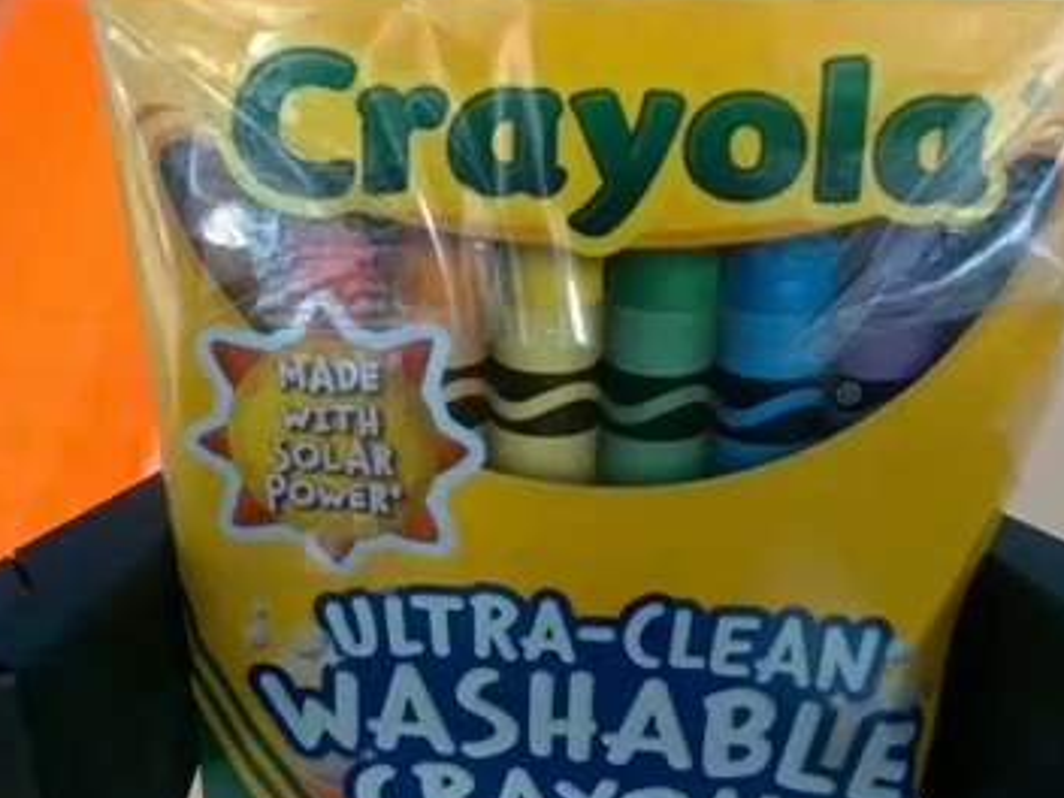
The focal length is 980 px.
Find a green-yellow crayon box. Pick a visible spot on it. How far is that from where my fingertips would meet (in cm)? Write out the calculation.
Where the fingertips would meet: at (549, 499), depth ≈ 11.0 cm
Green-yellow crayon box: at (621, 237), depth ≈ 6.6 cm
Forward = object depth - fingertip depth = 6.6 - 11.0 = -4.4 cm
Right of the fingertips ≈ 0.1 cm
Down from the fingertips ≈ -2.5 cm
Straight-line distance = √(forward² + right² + down²) = √((-4.4)² + 0.1² + (-2.5)²) = 5.1 cm
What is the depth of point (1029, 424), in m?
0.071
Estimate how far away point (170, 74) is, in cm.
6.5
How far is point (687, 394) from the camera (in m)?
0.068
